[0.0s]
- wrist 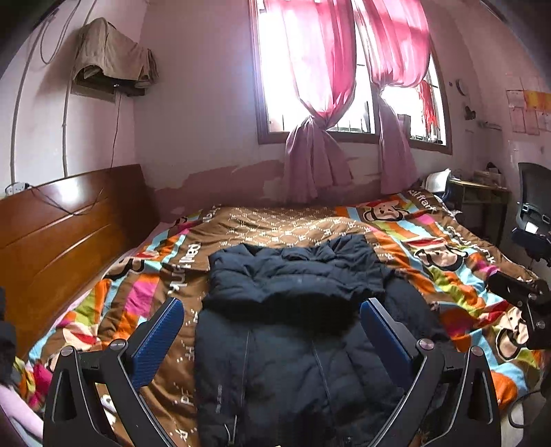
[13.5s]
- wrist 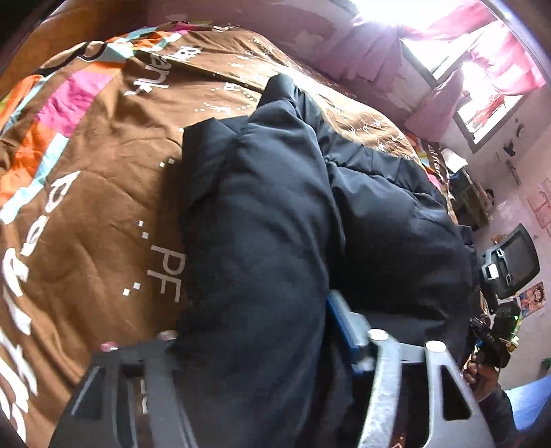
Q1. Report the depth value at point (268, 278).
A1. 8.5 centimetres

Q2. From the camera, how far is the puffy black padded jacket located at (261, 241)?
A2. 8.9 centimetres

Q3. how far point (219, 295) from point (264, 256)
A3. 2.5 centimetres

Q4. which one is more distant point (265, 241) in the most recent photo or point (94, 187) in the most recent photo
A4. Point (94, 187) in the most recent photo

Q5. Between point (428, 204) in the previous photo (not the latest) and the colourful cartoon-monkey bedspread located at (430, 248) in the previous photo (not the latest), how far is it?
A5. 60.5 centimetres

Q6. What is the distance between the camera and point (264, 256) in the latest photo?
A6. 8.8 centimetres

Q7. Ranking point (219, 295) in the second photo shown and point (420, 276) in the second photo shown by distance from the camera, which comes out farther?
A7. Point (420, 276) in the second photo shown

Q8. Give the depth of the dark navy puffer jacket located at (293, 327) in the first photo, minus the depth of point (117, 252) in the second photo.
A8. 29.5 centimetres

